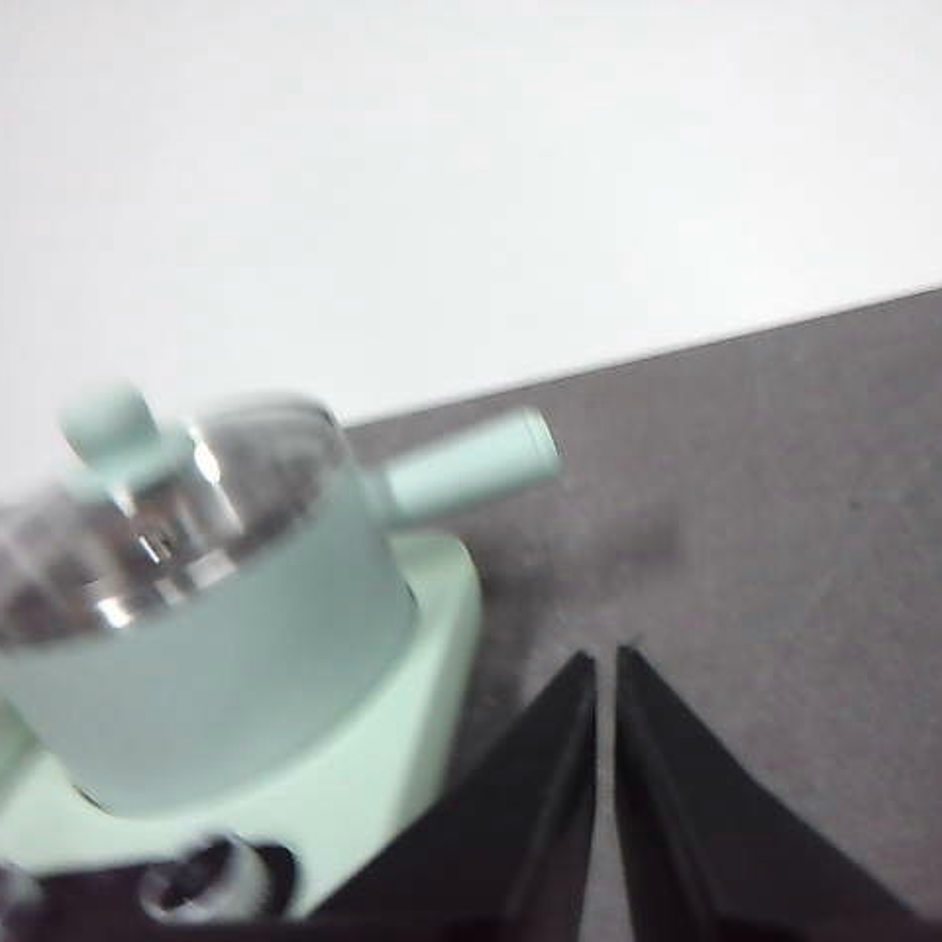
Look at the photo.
(1) How far ahead, along the approach direction, is the lid from the gripper fingers?
Solution: Something like 20.0 cm.
(2) Right or left: which way to slide the gripper toward the lid?
Solution: Left!
